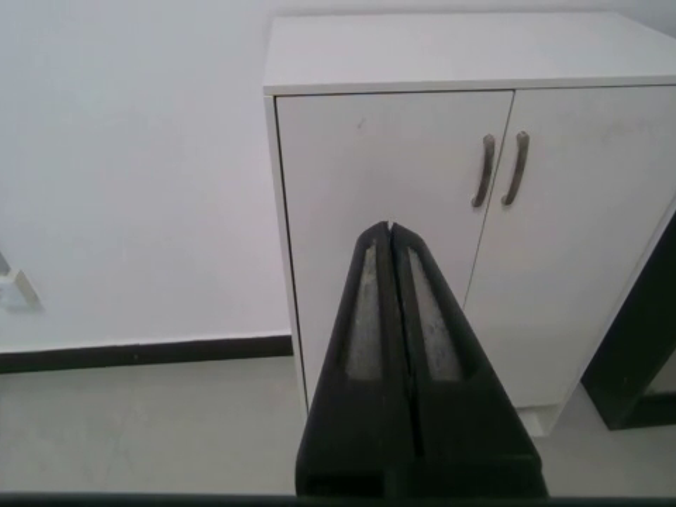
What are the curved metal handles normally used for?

They are used for pulling doors open and pushing them closed.

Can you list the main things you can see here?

White cabinet, gripper, wall, dark baseboard, floor

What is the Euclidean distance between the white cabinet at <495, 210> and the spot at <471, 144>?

10.1 cm

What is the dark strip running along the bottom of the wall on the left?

A baseboard

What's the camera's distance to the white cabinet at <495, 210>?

54.6 cm

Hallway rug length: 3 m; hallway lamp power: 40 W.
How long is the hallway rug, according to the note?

The hallway rug is 3 m long.

